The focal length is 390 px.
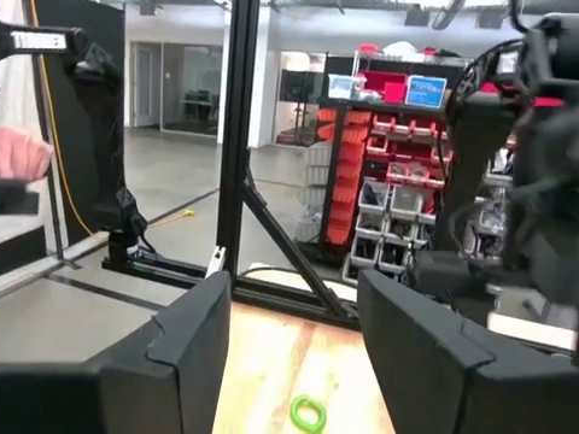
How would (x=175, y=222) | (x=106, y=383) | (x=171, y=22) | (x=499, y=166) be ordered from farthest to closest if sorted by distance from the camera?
1. (x=171, y=22)
2. (x=175, y=222)
3. (x=499, y=166)
4. (x=106, y=383)

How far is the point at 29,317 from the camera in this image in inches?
76.13

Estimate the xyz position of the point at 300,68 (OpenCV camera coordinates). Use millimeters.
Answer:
(136, -1918, 5048)

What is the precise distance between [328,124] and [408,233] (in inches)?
37.51

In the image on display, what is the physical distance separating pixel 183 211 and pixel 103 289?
4.926 feet

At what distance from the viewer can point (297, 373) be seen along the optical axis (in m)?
0.58

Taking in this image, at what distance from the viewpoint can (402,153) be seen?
2.30 m

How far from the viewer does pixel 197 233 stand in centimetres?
324.9

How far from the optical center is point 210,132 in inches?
213.95

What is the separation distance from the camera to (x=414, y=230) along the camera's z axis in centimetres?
225.2

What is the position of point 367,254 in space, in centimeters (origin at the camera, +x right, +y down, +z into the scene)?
(47.0, 23.4, 244.0)

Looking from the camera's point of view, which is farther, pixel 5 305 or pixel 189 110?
pixel 189 110

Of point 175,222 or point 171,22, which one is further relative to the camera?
point 171,22

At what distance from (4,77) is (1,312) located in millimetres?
1340

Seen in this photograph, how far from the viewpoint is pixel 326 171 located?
2.72 m

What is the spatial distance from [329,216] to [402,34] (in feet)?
10.16

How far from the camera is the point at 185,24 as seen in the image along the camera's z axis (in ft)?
16.48

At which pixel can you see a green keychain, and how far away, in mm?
(306, 414), 508 mm
